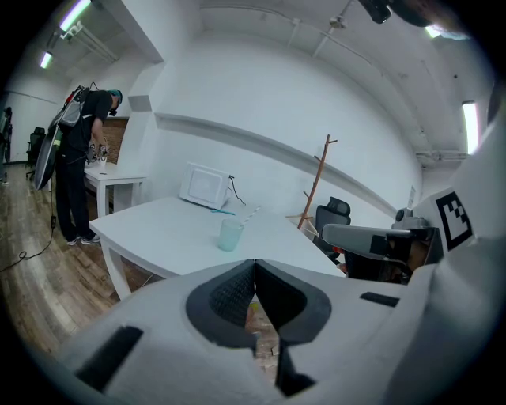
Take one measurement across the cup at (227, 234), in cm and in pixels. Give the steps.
Actual size ≈ 6.7 cm
Edges: (219, 233), (240, 236)
Apparent size = √((240 − 219)² + (236 − 233)²) = 21 px
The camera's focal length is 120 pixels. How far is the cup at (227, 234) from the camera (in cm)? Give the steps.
Depth = focal length × actual size / apparent size = 120 × 6.7 / 21 = 38.3 cm
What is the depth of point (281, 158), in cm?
129.3
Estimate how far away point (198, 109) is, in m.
1.002
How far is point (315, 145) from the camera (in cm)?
115.2
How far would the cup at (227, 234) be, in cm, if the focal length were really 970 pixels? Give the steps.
Depth = focal length × actual size / apparent size = 970 × 6.7 / 21 = 309.5 cm
